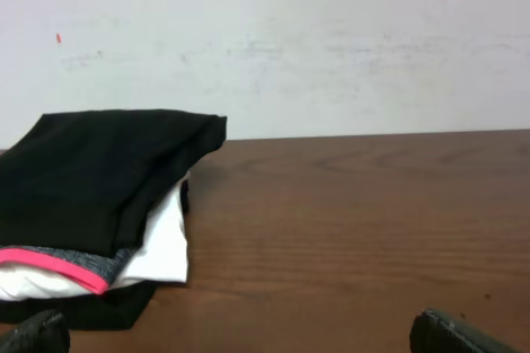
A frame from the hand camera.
[request] left or right for the white fabric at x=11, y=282
Options: right | left
[reply] left
[request] Checking: how far is the white fabric from my camera right now?
Options: 28.6 centimeters | 17.4 centimeters
[reply] 28.6 centimeters
